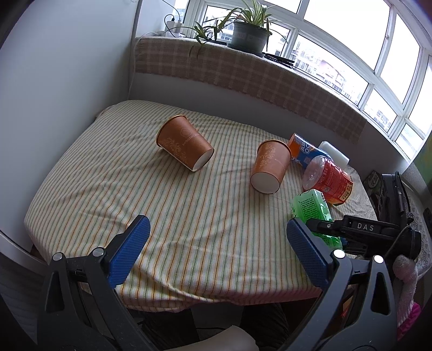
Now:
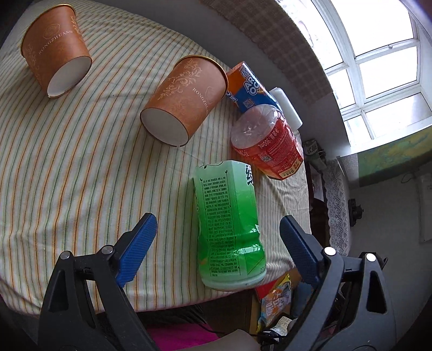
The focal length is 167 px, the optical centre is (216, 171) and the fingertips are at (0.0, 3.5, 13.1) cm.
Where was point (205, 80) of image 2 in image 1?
[279, 153]
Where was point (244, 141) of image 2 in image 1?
[311, 184]
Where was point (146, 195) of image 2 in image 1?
[261, 222]
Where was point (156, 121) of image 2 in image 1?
[260, 180]
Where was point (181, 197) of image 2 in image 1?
[281, 222]
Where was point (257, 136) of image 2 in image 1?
[317, 177]
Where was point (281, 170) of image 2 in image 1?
[339, 195]
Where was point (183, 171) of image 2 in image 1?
[279, 208]
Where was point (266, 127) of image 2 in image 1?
[320, 170]
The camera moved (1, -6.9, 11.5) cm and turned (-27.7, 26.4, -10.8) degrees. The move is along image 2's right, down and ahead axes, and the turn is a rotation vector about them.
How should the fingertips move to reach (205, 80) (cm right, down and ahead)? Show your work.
In image 1: (279, 153)
Lens distortion: too large to triangulate
Depth ≈ 14.1 cm
Right of the camera ≈ -1.1 cm
Down from the camera ≈ -8.6 cm
Offset = (right, down, depth) − fingertips = (-1.1, -8.6, 14.1) − (0.0, 3.5, 13.1) = (-1.1, -12.1, 1.0) cm
Would the fingertips close on that exact spot? no
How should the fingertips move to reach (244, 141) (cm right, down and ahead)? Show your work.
In image 1: (311, 184)
Lens distortion: too large to triangulate
Depth ≈ 21.2 cm
Right of the camera = (x − centre x) × depth ÷ focal length = (244 − 216) × 21.2 ÷ 167 = 3.6 cm
Down from the camera = (y − centre y) × depth ÷ focal length = (141 − 171) × 21.2 ÷ 167 = -3.8 cm
Offset = (right, down, depth) − fingertips = (3.6, -3.8, 21.2) − (0.0, 3.5, 13.1) = (3.6, -7.3, 8.1) cm
Would the fingertips close on that exact spot? no
